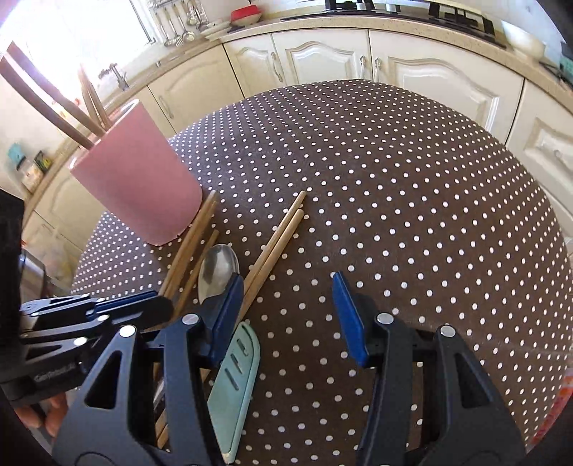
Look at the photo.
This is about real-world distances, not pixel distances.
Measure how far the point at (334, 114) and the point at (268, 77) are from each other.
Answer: ~81.0 cm
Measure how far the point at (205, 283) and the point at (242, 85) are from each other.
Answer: ~119.3 cm
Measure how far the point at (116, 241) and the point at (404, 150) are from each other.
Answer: ~31.4 cm
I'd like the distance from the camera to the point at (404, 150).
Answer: ~16.8 cm
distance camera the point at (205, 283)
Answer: ~13.0 cm
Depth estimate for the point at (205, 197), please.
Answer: ~19.5 cm
